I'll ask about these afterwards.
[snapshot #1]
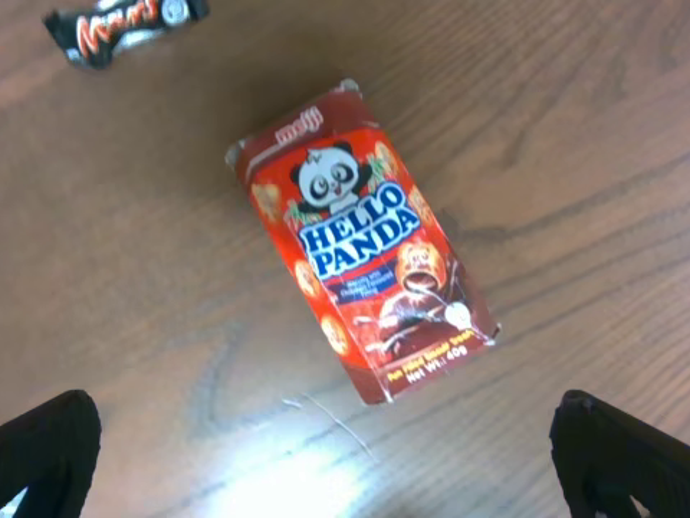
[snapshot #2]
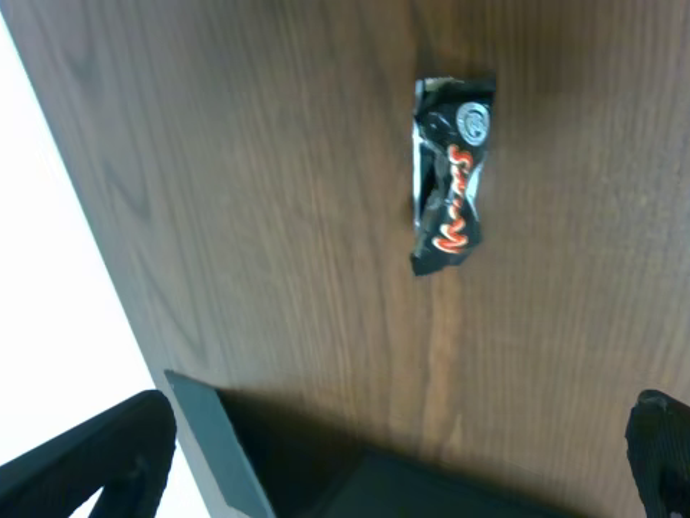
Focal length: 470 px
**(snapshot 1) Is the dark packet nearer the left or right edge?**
left

